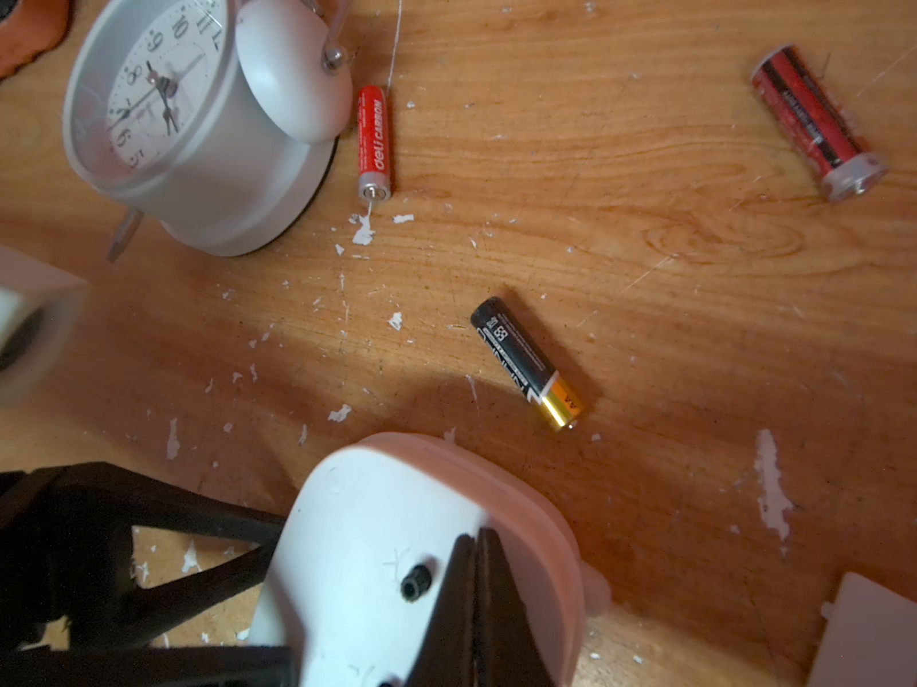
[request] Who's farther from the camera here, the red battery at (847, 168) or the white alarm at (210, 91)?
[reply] Measured from the camera, the farther of the red battery at (847, 168) and the white alarm at (210, 91) is the white alarm.
